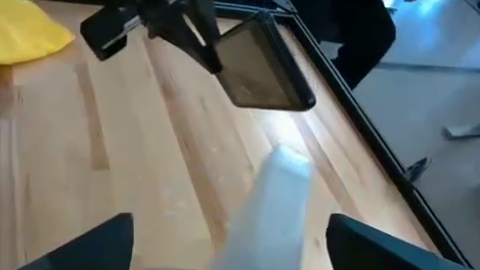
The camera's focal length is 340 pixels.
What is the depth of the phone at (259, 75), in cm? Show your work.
Actual span ≈ 7.1 cm
Edges: (234, 27), (277, 108)
Span in the image = √((277 - 234)² + (108 - 27)²) = 92 px
Distance from the camera = focal length × actual span / span in the image = 340 × 7.1 / 92 = 26.2 cm
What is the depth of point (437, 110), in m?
2.368
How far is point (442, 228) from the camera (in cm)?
48.6
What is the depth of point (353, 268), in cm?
9.1
